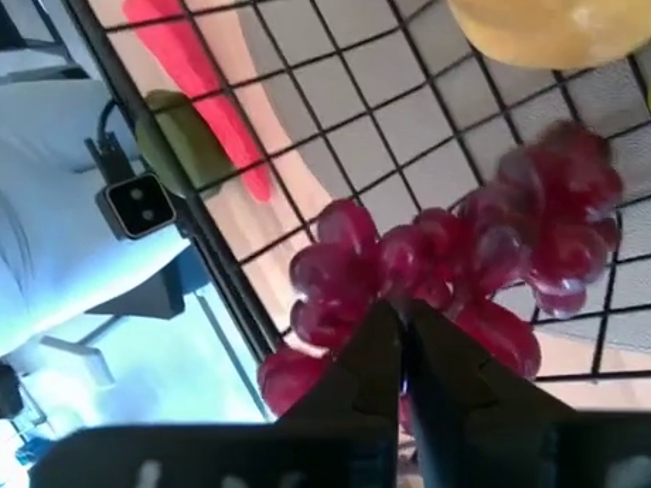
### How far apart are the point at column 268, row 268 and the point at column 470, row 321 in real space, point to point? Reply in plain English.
About 27 centimeters apart.

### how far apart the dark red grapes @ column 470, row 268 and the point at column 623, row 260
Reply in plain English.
Best guess: 11 centimeters.

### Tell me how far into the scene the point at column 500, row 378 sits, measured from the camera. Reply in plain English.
It's about 7 centimeters away.

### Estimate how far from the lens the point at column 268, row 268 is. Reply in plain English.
Around 37 centimeters.

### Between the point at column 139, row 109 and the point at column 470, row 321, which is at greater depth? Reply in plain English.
I'd go with the point at column 139, row 109.

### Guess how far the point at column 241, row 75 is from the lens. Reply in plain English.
Around 29 centimeters.

